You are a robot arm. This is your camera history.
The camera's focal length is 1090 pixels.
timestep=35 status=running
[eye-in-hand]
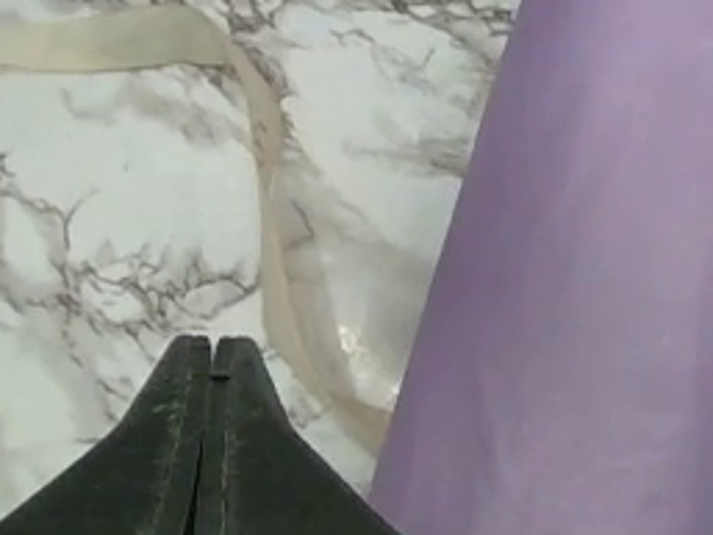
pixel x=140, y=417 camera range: 112 millimetres
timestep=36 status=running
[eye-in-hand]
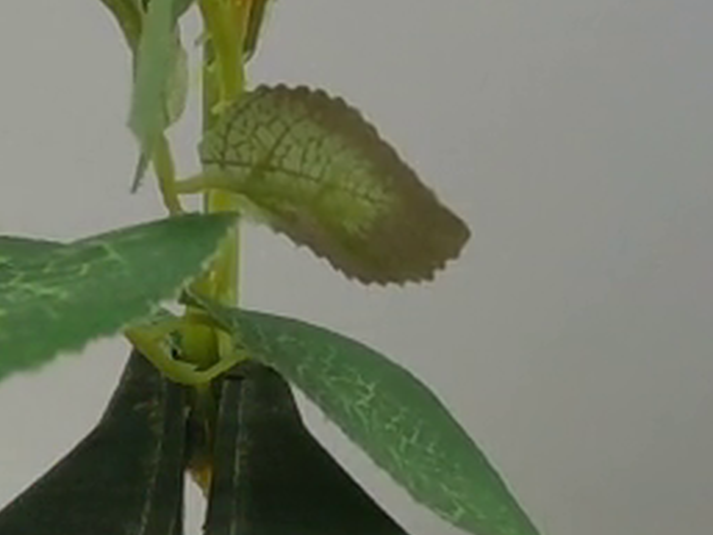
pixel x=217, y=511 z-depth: 88 millimetres
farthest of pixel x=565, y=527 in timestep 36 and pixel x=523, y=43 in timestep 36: pixel x=565, y=527 in timestep 36
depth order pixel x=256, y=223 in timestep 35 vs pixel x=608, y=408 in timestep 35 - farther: pixel x=256, y=223 in timestep 35
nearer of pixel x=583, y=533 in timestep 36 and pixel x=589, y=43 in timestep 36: pixel x=589, y=43 in timestep 36
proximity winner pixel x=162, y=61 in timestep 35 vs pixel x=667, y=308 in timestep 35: pixel x=667, y=308 in timestep 35
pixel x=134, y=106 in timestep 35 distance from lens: 449 millimetres
